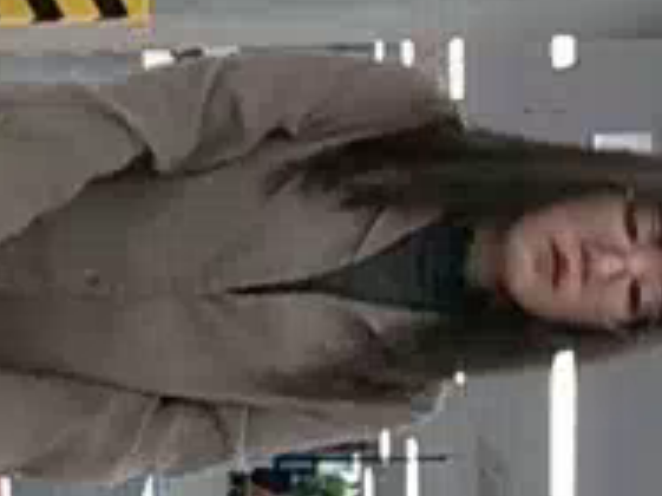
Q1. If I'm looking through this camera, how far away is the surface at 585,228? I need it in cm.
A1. 72.4 cm

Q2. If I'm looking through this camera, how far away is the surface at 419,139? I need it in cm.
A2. 78.1 cm

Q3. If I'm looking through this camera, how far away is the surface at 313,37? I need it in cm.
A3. 265.5 cm

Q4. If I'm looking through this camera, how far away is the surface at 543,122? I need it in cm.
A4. 458.1 cm

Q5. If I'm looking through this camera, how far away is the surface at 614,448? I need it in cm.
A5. 379.4 cm

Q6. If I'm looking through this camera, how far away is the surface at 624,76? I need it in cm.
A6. 348.7 cm

